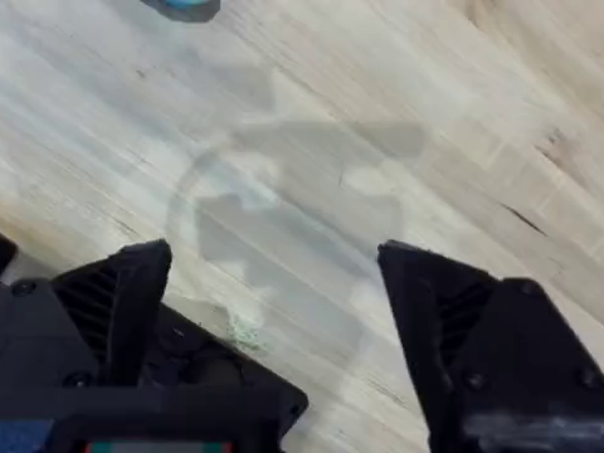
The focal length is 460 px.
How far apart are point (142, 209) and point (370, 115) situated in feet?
0.75

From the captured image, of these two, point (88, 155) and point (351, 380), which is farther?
point (351, 380)

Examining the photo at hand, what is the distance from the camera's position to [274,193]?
43.1 cm

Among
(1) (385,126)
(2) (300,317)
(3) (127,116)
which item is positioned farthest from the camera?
(2) (300,317)

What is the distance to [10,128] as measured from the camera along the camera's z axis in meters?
0.39

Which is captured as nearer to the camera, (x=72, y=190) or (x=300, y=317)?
(x=72, y=190)

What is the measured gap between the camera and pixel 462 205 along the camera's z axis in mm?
457

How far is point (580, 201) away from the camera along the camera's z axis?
47.1cm

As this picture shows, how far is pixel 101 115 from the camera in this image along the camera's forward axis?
0.40 m

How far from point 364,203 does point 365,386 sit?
197 mm

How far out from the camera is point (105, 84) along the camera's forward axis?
0.39 m

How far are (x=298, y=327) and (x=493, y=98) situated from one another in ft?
0.94

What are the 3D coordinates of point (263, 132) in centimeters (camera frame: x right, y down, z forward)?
(-3.5, -8.6, 41.6)

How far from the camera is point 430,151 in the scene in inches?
17.30

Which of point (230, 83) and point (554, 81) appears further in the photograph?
point (554, 81)

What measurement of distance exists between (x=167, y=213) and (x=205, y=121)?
0.303ft

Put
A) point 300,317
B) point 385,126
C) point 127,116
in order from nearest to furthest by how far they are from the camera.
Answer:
point 127,116 < point 385,126 < point 300,317

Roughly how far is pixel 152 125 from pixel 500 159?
326mm

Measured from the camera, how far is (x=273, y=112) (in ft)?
1.36

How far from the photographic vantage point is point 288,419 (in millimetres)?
475

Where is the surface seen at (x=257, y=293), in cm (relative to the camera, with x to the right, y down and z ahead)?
(-4.4, 6.6, 45.3)

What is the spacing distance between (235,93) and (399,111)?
0.15 meters

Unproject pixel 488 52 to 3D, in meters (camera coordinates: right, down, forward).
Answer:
(0.168, -0.158, 0.425)
